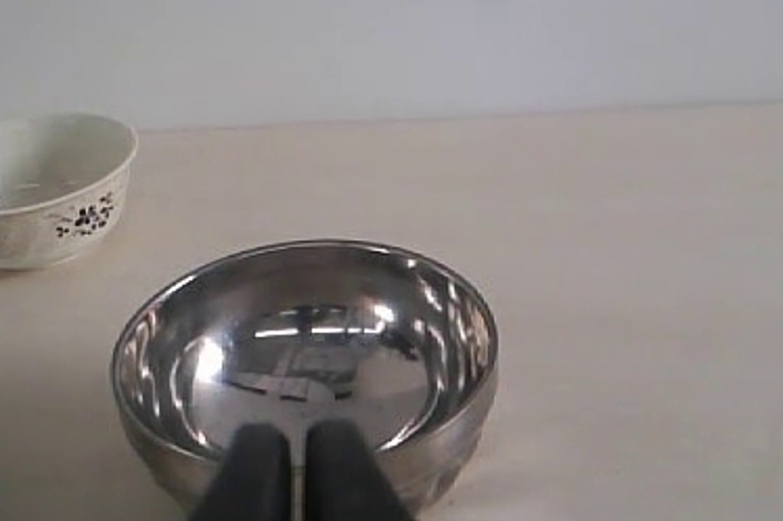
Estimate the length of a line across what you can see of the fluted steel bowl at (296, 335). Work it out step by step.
True span ≈ 13.2 cm
Edge pixels: (111, 373), (495, 376)
Apparent span = √((495 − 111)² + (376 − 373)²) = 384 px
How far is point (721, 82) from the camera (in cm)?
67.6
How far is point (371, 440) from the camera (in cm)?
36.0
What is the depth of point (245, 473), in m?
0.101
